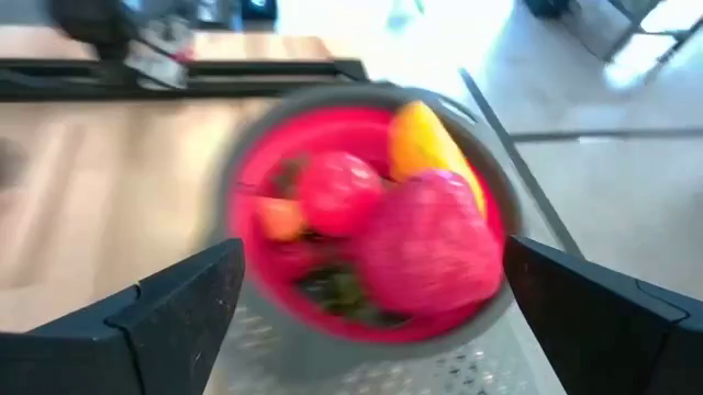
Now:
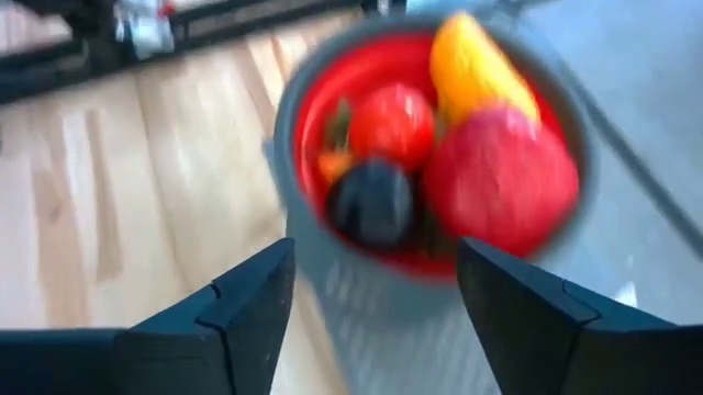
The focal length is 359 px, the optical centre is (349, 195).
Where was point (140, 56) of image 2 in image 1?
[145, 90]
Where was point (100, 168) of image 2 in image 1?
[64, 177]
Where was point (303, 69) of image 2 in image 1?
[264, 113]
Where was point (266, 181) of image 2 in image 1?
hidden
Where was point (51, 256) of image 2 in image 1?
out of view
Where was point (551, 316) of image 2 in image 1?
on the gripper
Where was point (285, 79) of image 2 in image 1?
hidden
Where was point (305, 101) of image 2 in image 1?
[258, 142]
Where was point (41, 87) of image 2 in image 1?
[43, 94]
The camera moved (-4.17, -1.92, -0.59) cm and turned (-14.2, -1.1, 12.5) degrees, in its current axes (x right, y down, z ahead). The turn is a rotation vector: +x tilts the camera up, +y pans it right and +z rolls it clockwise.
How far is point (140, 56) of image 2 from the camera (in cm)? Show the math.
Same point in image 1: (145, 90)
Lens distortion: small
Corrected for the turn = (145, 90) rotated by (14.2, 1.1, -12.5) degrees = (106, 39)
Disparity in x = 106 − 140 = -34 px
Pixels from centre = 106 − 349 = -243 px
Depth = (focal length × move right − pixels from centre × move ahead) ÷ disparity = (359 × (-4.17) − (-243) × (-0.59)) ÷ (-34) = (-1497.03 − 143.37) ÷ (-34) = -1640.4 ÷ (-34) = 48.2 cm
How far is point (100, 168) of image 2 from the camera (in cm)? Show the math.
Same point in image 1: (64, 177)
Lens distortion: small
Corrected for the turn = (64, 177) rotated by (14.2, 1.1, -12.5) degrees = (62, 150)
Disparity in x = 62 − 100 = -38 px
Pixels from centre = 62 − 349 = -287 px
Depth = (focal length × move right − pixels from centre × move ahead) ÷ disparity = (359 × (-4.17) − (-287) × (-0.59)) ÷ (-38) = (-1497.03 − 169.33) ÷ (-38) = -1666.36 ÷ (-38) = 43.9 cm
